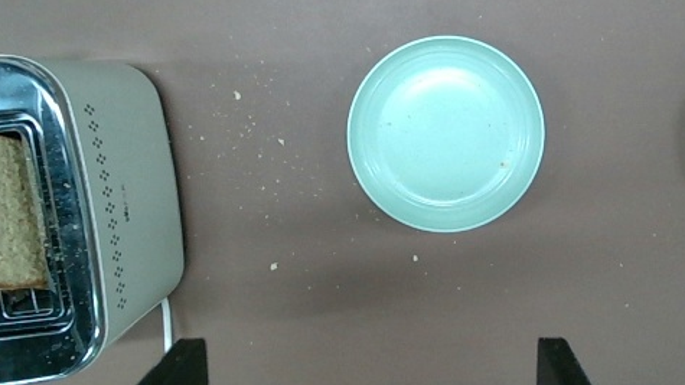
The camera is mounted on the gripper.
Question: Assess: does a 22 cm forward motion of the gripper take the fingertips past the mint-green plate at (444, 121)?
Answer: No.

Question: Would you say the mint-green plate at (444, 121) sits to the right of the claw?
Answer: Yes.

